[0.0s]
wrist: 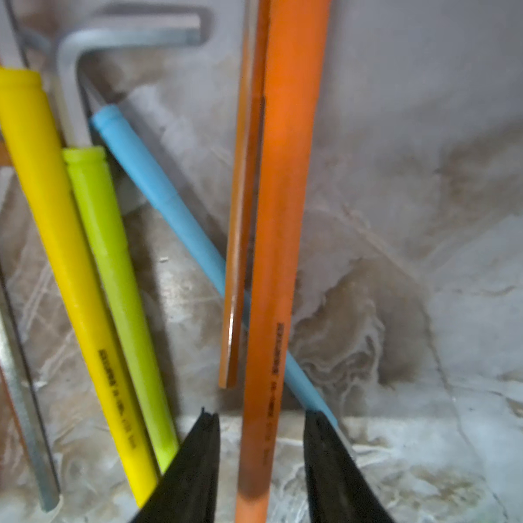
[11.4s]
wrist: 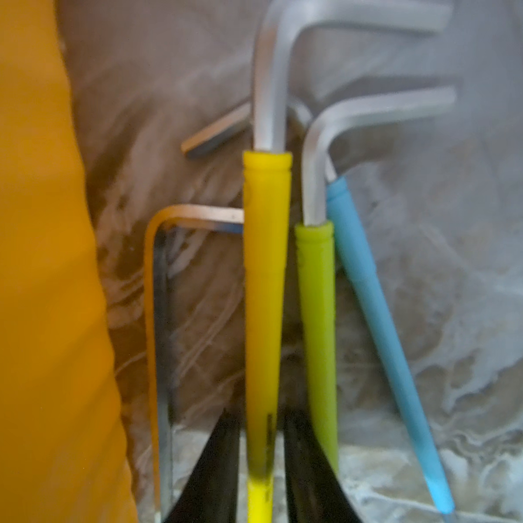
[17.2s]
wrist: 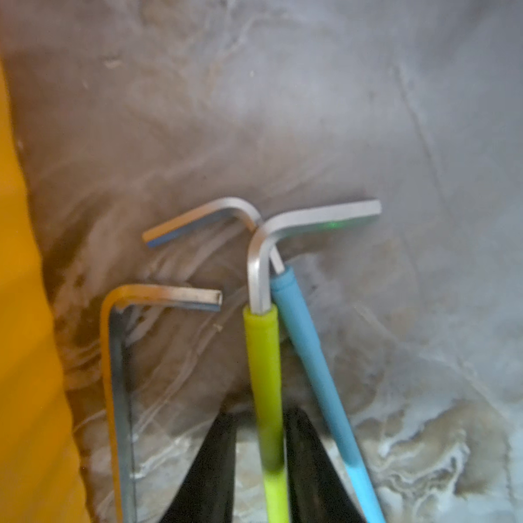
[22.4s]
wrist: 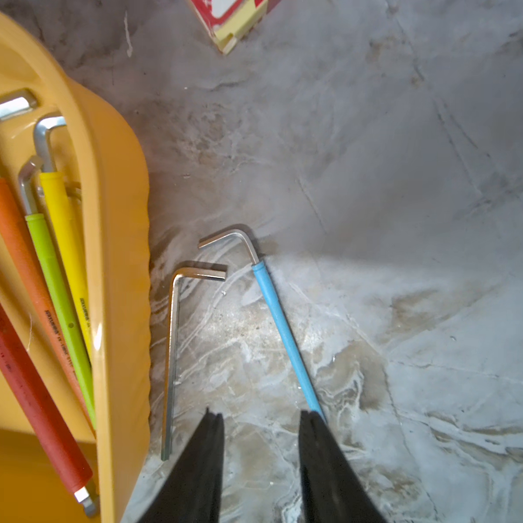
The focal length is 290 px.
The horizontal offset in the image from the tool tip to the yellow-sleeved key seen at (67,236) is 10.5cm to the left.
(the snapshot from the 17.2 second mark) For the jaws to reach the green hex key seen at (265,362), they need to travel 0.0cm to the left, 3.2cm up and 0.6cm back.
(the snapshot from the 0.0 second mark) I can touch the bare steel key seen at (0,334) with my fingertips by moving 7.9cm to the left, 3.0cm up and 0.6cm forward.
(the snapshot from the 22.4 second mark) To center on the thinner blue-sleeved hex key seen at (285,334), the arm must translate right.
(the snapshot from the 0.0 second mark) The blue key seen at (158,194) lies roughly 7.4cm from the fingertips.
